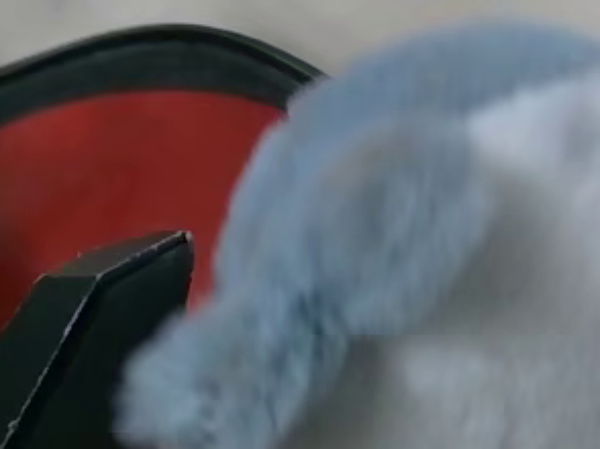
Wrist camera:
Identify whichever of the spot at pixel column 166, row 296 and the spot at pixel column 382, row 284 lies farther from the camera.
Comparing how far the spot at pixel column 166, row 296 and the spot at pixel column 382, row 284 are from the camera, the farther is the spot at pixel column 166, row 296.
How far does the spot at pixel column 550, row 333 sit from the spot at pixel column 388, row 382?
As the crow flies, the spot at pixel column 388, row 382 to the spot at pixel column 550, row 333 is 1.6 cm.
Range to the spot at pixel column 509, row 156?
In this image, the depth of the spot at pixel column 509, row 156 is roughly 7.3 cm.
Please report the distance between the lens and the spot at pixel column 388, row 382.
The distance between the lens and the spot at pixel column 388, row 382 is 7.2 cm.
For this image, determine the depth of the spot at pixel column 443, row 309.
The spot at pixel column 443, row 309 is at a depth of 7.1 cm.
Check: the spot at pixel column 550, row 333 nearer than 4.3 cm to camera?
No.
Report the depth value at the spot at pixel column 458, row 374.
The spot at pixel column 458, row 374 appears at a camera distance of 7.3 cm.
